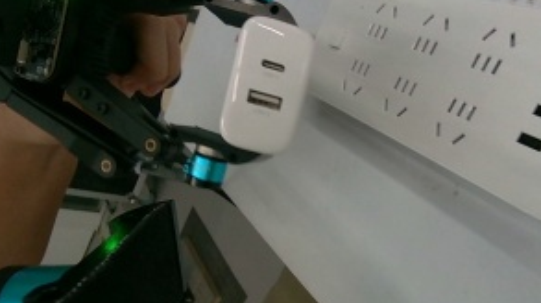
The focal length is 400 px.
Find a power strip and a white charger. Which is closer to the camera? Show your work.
Power strip: at (517, 91), depth: about 18.9 cm
White charger: at (270, 69), depth: about 14.6 cm
Depths: 14.6 < 18.9
Closer: white charger
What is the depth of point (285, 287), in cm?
50.9
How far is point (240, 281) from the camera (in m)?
1.44
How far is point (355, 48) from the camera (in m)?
0.27
